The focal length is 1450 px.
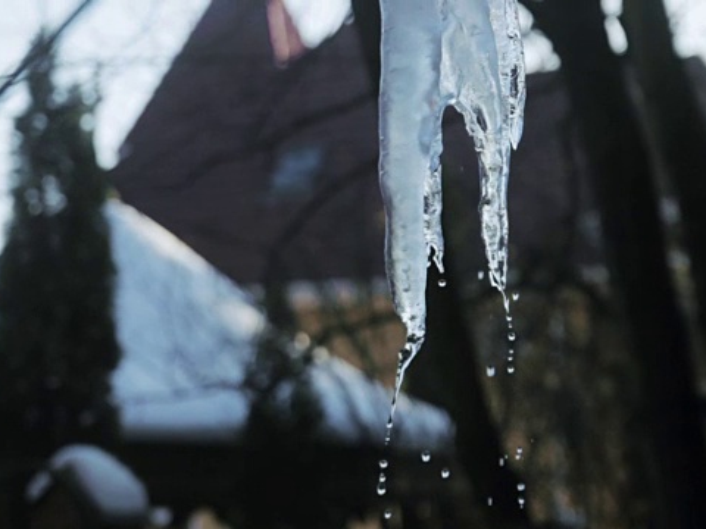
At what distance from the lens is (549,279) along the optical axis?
18.7 ft

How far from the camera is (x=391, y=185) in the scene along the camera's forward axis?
1.46m

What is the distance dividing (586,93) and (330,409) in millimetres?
2193

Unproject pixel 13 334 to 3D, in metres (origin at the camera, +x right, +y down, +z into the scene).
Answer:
(-1.30, 0.27, 5.58)

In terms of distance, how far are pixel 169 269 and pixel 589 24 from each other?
255 cm

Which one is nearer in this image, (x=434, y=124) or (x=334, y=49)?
(x=434, y=124)

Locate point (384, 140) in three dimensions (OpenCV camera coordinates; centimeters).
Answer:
(3, -13, 146)

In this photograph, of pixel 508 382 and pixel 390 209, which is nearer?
pixel 390 209

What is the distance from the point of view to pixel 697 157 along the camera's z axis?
451 cm

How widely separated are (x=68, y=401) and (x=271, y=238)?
7.17 ft

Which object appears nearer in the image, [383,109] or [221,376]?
[383,109]

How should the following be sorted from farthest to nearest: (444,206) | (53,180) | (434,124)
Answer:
(53,180) → (444,206) → (434,124)

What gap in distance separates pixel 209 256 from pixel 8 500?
2320 mm

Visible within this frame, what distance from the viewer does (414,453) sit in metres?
5.73

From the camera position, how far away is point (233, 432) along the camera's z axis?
6.00 meters

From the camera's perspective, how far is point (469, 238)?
634 cm

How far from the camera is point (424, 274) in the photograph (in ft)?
4.88

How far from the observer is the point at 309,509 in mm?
6013

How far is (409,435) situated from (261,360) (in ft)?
2.34

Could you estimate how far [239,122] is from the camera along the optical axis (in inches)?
238

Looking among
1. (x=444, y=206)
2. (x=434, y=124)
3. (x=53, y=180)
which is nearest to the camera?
(x=434, y=124)

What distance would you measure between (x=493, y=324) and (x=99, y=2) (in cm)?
259

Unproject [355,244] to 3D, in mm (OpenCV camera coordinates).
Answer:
(10, -88, 6384)
